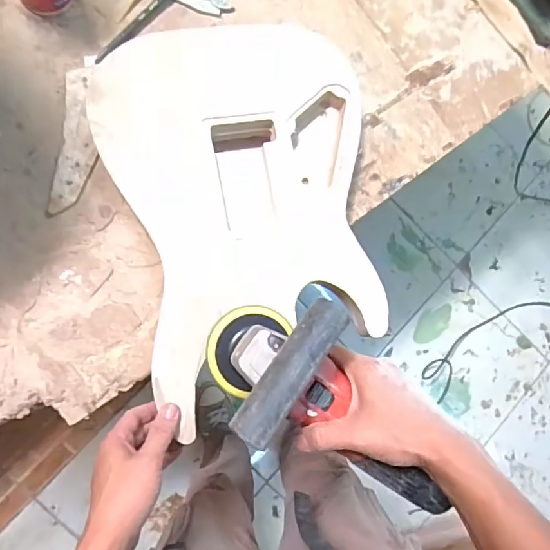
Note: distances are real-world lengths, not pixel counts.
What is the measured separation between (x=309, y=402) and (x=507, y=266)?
116.8cm

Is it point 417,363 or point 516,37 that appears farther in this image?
point 417,363

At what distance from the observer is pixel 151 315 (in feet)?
1.812

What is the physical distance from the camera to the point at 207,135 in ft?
1.758

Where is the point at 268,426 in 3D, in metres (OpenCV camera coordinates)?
(-0.004, 0.110, 0.349)

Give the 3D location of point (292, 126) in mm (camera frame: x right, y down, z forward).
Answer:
(20, -170, 550)

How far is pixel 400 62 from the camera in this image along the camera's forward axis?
0.630 metres

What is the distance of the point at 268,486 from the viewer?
123.9 cm

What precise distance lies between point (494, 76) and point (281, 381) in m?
0.534

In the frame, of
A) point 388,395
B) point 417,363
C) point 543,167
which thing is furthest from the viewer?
point 543,167

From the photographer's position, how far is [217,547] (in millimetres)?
632

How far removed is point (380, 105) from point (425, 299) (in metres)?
0.819

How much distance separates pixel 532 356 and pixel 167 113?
4.176 ft

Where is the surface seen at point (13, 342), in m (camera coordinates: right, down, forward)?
(-0.285, 0.074, 0.524)

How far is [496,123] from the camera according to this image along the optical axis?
1407 millimetres

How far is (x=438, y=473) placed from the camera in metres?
0.381

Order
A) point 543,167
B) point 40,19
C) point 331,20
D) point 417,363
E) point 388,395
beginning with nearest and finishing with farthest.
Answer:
1. point 388,395
2. point 40,19
3. point 331,20
4. point 417,363
5. point 543,167

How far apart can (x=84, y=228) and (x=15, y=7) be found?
0.897 feet

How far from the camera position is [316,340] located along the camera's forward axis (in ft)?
1.190

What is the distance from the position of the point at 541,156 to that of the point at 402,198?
1.360 feet

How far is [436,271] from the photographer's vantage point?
1347 mm

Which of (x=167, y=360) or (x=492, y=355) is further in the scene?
(x=492, y=355)

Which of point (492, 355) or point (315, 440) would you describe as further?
point (492, 355)
